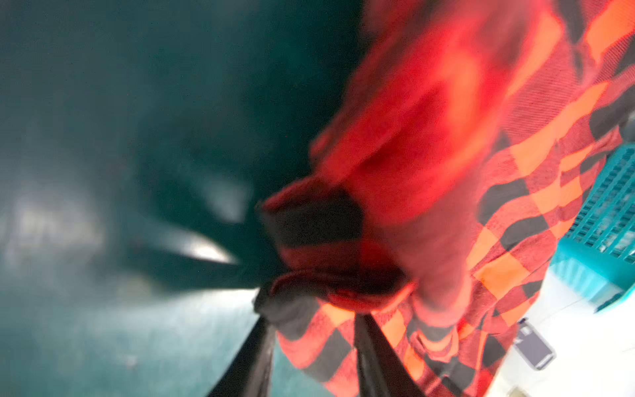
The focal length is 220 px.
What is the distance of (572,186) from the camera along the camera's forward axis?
0.593ft

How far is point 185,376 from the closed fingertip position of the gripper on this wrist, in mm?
64

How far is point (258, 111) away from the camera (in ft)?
0.230

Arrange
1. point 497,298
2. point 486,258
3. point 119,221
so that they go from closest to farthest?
1. point 119,221
2. point 486,258
3. point 497,298

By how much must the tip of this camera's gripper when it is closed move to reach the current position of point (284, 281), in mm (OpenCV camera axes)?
(-13, -15, 3)

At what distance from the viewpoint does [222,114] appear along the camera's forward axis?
65 mm

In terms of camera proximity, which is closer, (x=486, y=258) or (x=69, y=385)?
(x=69, y=385)

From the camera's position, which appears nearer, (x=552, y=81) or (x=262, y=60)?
(x=262, y=60)

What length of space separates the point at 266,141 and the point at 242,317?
3.05 inches

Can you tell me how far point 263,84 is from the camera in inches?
2.67

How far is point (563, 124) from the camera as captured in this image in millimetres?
132

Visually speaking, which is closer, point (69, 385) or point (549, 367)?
point (69, 385)

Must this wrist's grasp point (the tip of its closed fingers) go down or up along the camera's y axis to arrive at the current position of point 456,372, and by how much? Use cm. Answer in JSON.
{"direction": "down", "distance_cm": 12.1}

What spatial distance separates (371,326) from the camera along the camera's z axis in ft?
0.263

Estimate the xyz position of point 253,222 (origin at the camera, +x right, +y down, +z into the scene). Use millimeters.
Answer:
(-24, 10, 85)

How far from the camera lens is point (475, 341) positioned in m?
0.219

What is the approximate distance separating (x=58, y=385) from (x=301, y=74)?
0.412ft

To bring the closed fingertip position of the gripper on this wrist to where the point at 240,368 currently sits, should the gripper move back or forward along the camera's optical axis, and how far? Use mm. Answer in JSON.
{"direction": "back", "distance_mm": 31}

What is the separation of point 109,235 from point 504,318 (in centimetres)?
33.3

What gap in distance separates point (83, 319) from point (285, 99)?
0.297ft

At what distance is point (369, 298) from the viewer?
88 mm

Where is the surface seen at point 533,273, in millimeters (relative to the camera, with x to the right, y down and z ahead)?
(212, 72, 215)

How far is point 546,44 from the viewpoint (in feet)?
0.312

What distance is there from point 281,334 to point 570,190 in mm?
248

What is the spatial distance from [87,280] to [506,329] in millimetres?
355

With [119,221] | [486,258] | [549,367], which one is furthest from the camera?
[549,367]

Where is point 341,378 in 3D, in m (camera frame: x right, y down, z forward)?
(0.015, 0.095, 0.122)
